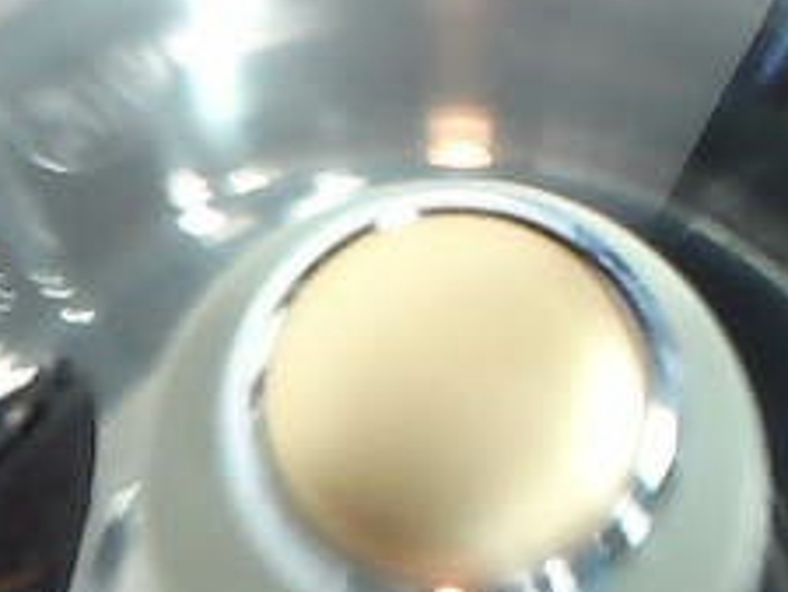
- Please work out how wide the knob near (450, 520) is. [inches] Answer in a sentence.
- The real-world width of the knob near (450, 520) is close to 1.5 inches.
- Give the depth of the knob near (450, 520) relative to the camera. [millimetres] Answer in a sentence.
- The range from the camera to the knob near (450, 520) is 155 millimetres.
